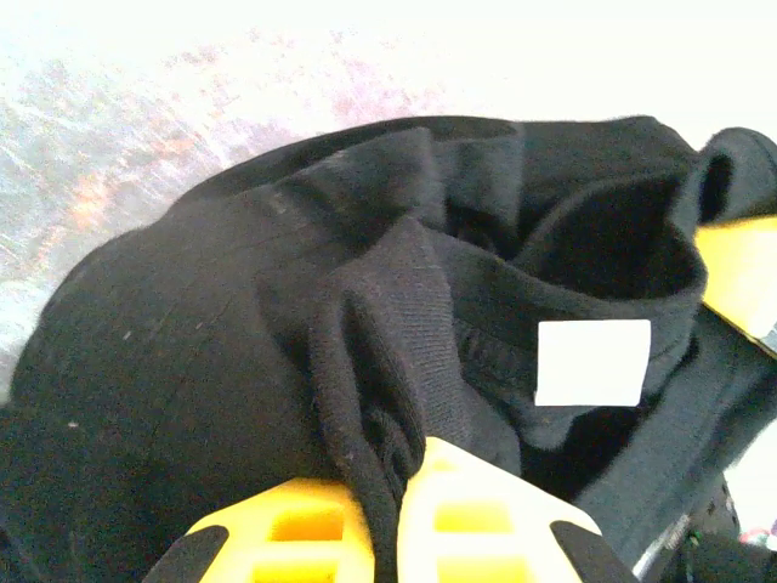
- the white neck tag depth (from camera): 4.6 in
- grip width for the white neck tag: 1.0 in
